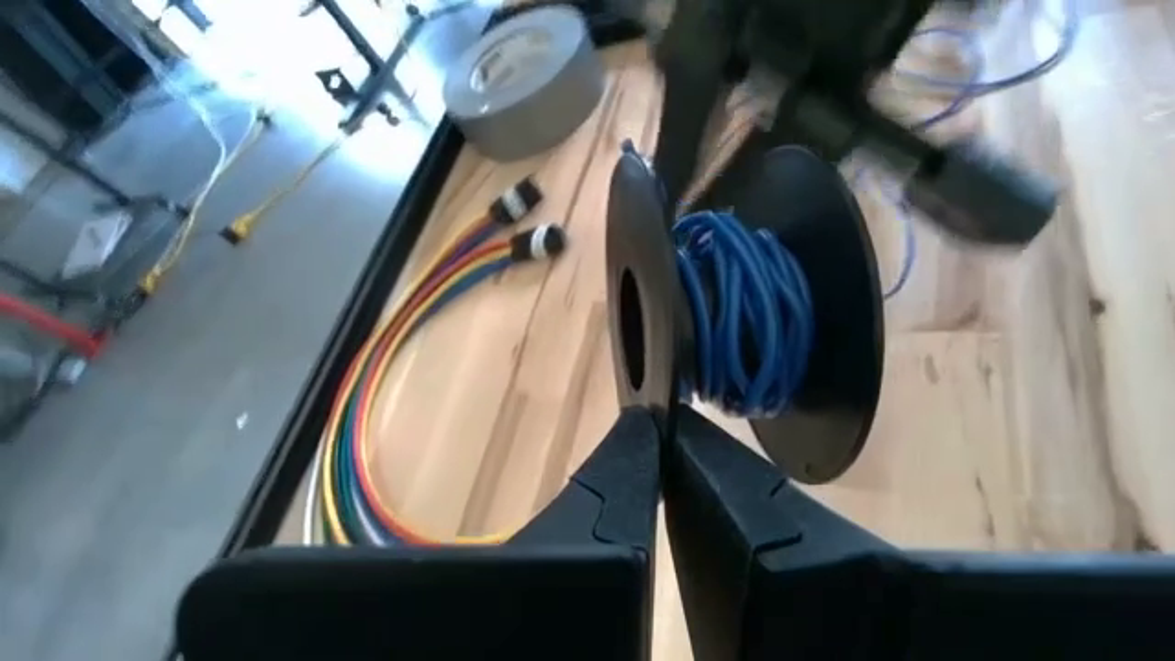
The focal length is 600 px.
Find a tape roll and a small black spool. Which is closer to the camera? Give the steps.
Tape roll: at (524, 81), depth ≈ 48.1 cm
Small black spool: at (805, 430), depth ≈ 12.5 cm
Compare the depths: 12.5 < 48.1
Closer to the camera: small black spool
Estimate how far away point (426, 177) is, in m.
0.53
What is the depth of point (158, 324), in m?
2.33
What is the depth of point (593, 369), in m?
0.36
